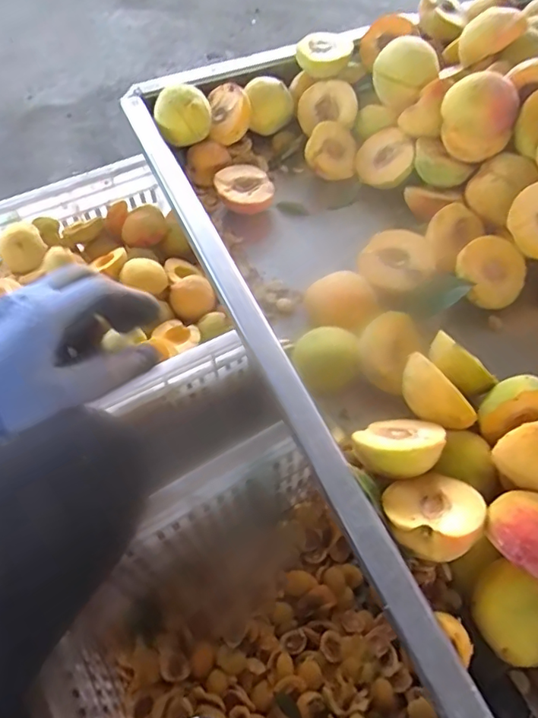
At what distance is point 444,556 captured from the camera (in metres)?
0.311

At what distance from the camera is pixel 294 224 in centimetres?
52.7

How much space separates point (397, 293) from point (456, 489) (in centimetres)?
18.0

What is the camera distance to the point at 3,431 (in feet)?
0.955

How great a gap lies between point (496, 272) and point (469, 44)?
25.1 cm

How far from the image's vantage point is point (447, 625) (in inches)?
11.45

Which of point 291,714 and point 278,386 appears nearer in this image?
point 278,386

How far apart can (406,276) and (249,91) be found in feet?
0.888

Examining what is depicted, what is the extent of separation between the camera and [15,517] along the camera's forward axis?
0.431 m

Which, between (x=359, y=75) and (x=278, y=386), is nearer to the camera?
(x=278, y=386)

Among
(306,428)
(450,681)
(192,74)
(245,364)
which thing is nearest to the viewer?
(450,681)

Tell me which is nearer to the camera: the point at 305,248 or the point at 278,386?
the point at 278,386

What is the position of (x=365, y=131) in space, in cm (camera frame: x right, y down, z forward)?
(10.3, -24.0, 55.5)

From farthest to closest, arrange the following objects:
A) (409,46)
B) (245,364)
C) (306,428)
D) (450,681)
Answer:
(245,364) → (409,46) → (306,428) → (450,681)

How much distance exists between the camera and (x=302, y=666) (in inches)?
24.40

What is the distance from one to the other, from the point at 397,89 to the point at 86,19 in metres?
1.455

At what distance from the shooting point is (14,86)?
1349 mm

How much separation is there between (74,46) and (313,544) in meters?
1.491

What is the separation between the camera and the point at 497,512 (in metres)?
0.313

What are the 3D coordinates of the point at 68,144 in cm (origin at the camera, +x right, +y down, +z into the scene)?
(-49.4, -52.7, 129.3)

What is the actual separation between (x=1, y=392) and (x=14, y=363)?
0.017 meters

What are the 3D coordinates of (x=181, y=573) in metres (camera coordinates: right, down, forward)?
(-0.116, 0.283, 0.693)

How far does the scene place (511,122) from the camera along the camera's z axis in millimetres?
462
